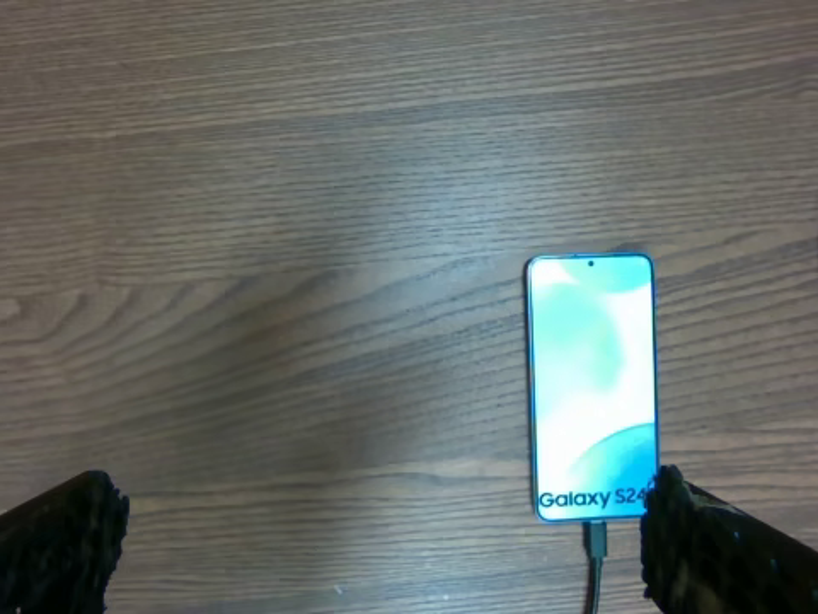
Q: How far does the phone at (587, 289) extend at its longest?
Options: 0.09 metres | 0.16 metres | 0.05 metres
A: 0.16 metres
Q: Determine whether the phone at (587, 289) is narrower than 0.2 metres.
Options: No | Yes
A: Yes
